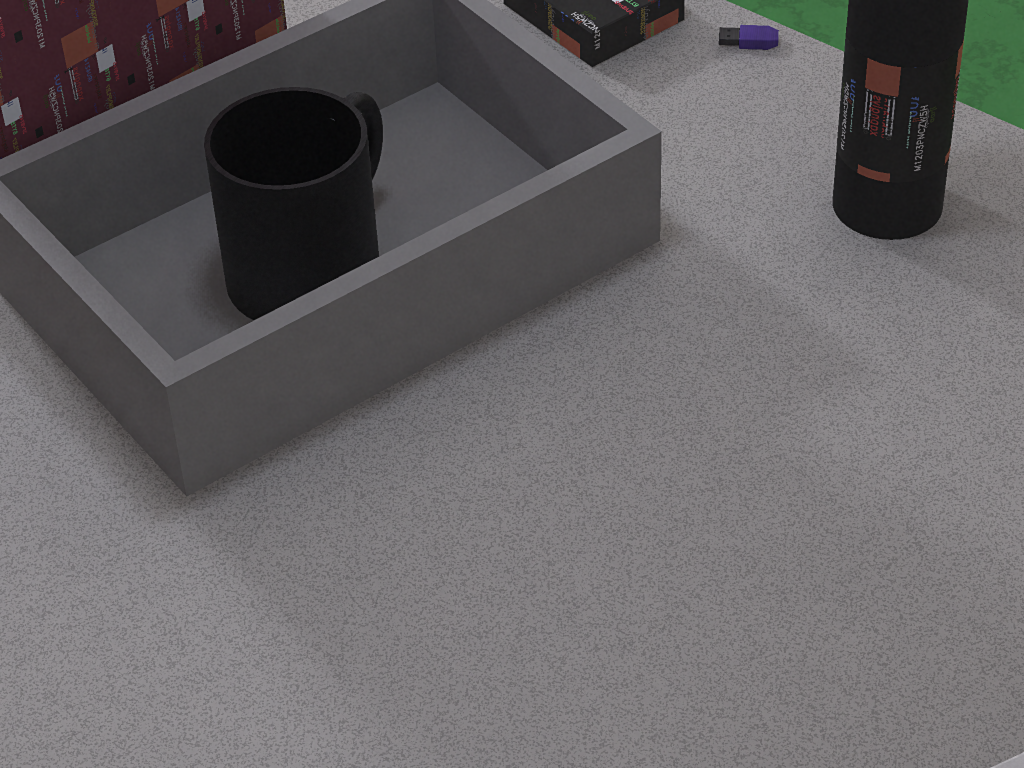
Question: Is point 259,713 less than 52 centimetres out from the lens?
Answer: no

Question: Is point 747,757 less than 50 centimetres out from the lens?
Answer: no

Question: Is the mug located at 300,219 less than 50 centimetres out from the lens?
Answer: no

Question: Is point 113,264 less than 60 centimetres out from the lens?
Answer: no

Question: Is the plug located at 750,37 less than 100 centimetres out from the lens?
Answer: no

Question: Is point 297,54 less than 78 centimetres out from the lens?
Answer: no

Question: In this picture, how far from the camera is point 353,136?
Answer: approximately 122.8 centimetres

